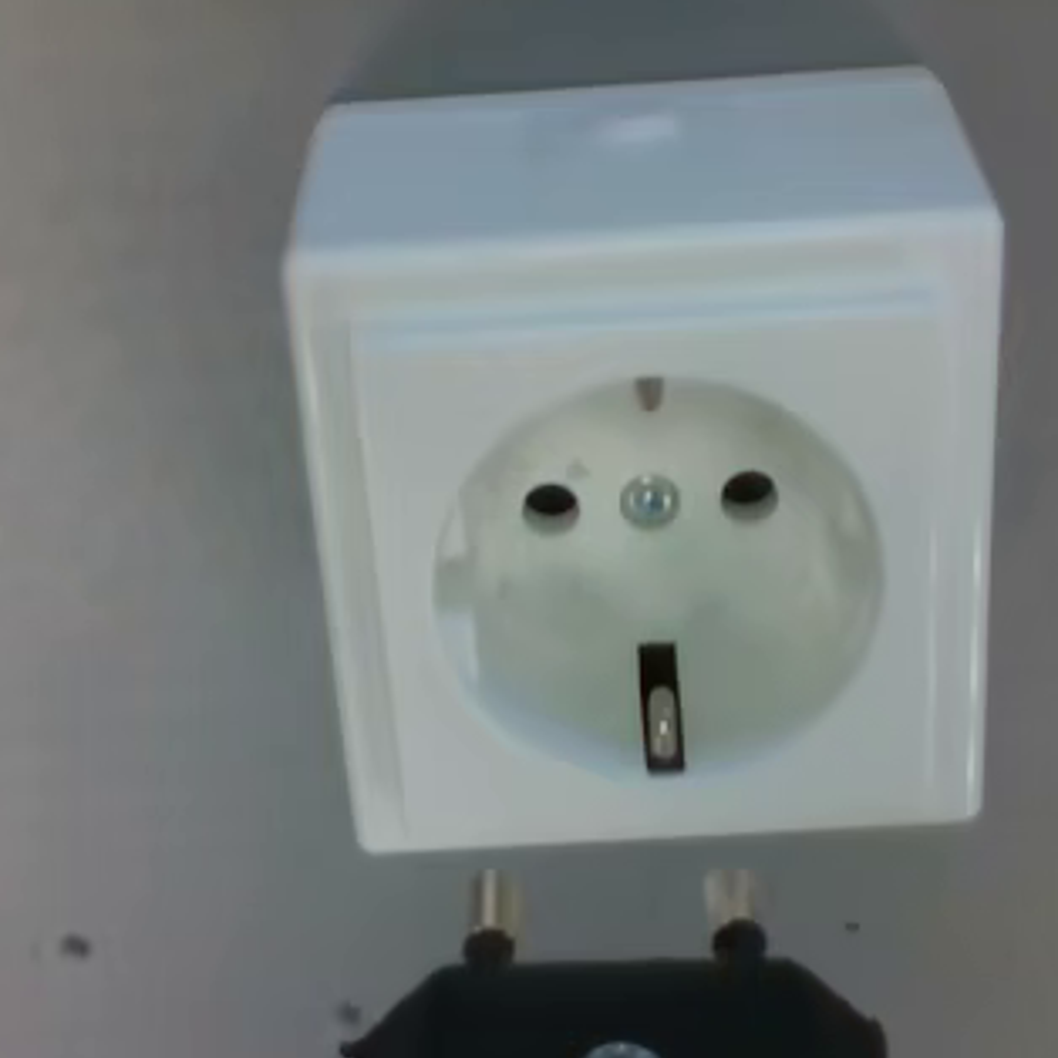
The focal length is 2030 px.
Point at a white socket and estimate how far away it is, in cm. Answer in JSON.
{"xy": [645, 348], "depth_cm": 17.0}
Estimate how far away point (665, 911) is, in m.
0.26
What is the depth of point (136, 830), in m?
0.25
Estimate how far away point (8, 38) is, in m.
0.21
